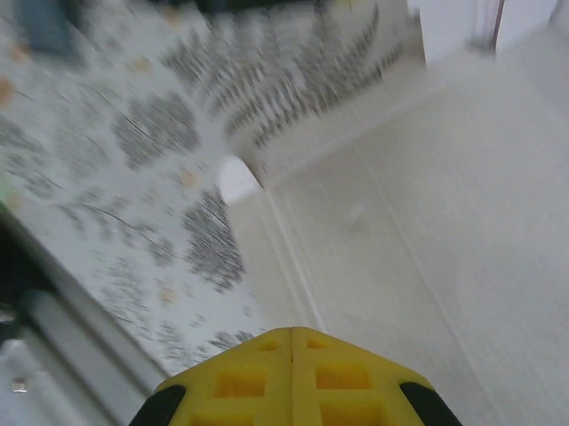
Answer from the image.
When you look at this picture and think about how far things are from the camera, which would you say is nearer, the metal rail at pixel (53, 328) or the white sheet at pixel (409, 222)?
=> The closer one is the white sheet.
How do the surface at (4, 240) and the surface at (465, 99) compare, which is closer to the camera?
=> The surface at (465, 99) is in front.
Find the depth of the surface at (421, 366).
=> It's 15.4 centimetres away.
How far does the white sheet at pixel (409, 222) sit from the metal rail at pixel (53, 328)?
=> About 24.3 centimetres.
